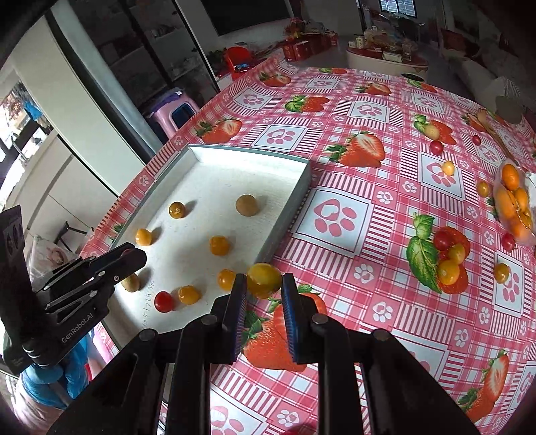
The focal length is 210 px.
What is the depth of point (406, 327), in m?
0.131
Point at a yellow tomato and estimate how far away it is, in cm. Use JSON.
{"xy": [265, 278], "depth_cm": 11.7}
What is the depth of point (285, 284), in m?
0.109
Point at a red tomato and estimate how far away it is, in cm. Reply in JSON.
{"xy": [164, 302], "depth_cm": 18.9}
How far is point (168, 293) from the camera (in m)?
0.200
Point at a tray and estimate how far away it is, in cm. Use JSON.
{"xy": [207, 178], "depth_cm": 29.4}
